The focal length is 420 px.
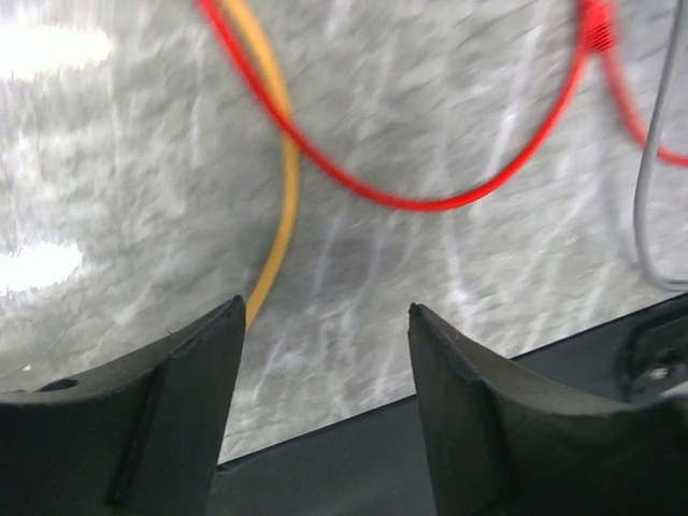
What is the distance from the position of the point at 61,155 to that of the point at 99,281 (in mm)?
50

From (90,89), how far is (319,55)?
0.09 metres

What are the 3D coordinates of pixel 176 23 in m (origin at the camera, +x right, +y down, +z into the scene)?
(-0.062, -0.088, 0.155)

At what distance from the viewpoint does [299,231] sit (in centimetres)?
19.7

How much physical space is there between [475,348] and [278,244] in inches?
4.40

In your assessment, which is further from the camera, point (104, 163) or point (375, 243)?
point (375, 243)

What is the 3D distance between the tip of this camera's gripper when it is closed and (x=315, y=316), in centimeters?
6.5

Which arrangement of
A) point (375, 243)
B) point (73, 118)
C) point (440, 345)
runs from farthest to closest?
point (375, 243) > point (73, 118) > point (440, 345)

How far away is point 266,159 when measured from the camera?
0.18m

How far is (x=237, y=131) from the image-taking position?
0.17m

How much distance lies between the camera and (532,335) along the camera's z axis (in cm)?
28.1

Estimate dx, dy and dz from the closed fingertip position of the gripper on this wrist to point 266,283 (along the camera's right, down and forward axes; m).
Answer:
(-0.029, -0.007, 0.044)

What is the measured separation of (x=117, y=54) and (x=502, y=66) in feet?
0.58

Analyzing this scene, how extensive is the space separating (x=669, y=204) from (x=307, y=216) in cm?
27.1

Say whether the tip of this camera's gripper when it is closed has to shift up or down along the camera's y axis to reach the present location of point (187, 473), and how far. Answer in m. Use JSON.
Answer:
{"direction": "down", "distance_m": 0.032}

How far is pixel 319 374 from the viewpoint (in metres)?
0.22

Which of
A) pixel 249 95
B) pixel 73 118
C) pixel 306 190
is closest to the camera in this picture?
pixel 73 118

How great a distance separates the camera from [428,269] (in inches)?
9.11

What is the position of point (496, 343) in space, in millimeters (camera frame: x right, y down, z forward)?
(98, 53, 269)

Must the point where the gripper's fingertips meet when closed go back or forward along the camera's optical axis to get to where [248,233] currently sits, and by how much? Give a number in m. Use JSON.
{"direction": "forward", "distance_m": 0.038}

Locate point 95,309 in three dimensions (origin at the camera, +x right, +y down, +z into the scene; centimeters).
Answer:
(-10.2, 2.0, 17.2)

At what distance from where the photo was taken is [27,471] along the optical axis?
53 millimetres

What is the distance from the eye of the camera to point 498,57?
211mm

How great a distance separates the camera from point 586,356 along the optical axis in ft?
1.01

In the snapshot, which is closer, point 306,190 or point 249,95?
point 249,95

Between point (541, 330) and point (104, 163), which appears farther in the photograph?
point (541, 330)

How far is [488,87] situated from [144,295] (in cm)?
19.3
